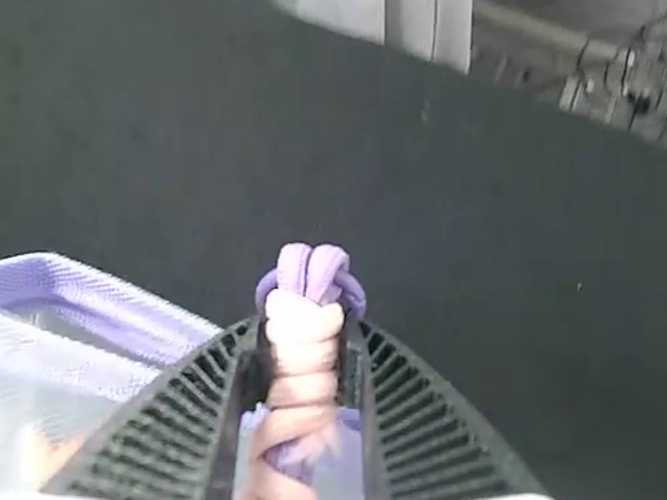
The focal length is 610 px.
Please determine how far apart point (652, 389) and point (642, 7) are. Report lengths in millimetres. 1165mm
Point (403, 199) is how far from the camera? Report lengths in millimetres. 339mm
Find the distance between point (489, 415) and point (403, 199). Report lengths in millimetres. 122mm
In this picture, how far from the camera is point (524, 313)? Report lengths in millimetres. 319mm
